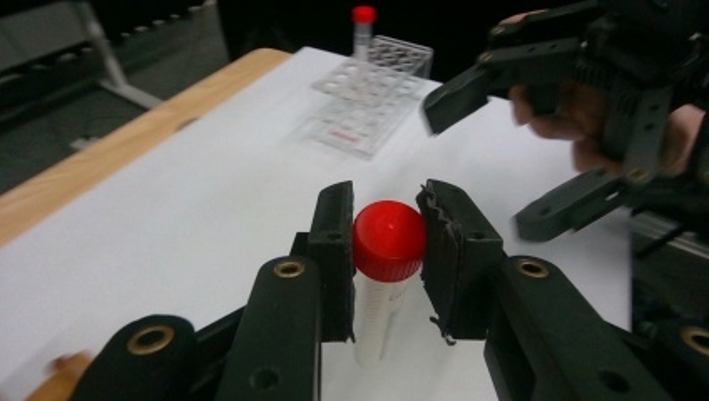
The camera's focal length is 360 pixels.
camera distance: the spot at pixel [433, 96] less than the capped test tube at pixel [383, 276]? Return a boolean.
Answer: False
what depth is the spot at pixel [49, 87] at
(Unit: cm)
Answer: 166.0 cm
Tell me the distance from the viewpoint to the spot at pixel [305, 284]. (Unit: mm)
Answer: 67 mm
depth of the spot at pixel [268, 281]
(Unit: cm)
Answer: 6.7 cm
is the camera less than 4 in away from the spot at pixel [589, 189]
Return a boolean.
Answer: False
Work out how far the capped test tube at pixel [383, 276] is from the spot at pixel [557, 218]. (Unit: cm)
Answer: 9.9 cm
